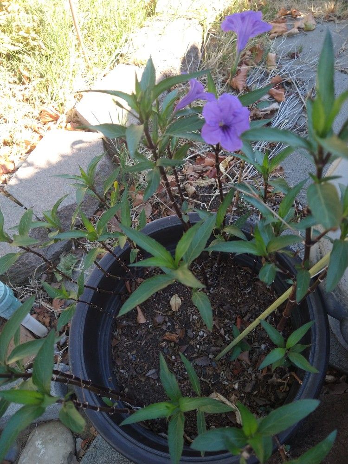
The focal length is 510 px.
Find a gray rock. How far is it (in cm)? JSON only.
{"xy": [53, 188], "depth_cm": 94.3}
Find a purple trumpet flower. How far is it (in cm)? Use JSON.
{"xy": [225, 122], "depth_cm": 48.0}
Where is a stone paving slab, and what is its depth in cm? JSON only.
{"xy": [106, 102], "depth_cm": 105.2}
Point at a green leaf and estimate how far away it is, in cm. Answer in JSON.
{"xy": [326, 74], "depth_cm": 41.5}
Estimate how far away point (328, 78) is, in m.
0.42
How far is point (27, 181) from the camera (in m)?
0.95
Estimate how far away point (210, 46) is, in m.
1.19
